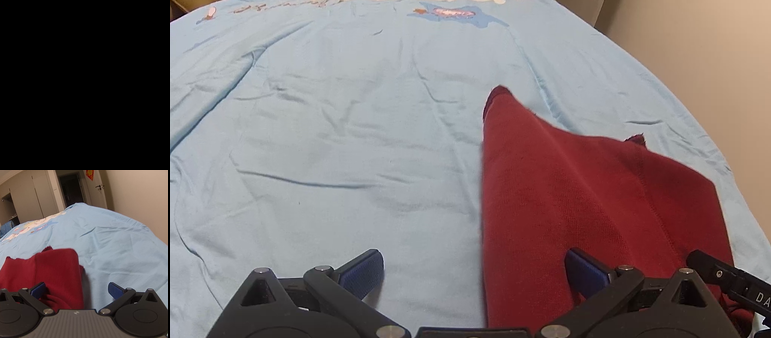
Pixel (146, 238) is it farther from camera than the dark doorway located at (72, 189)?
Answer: Nope.
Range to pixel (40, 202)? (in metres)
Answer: ~2.35 metres.
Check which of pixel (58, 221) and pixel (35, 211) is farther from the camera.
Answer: Pixel (35, 211).
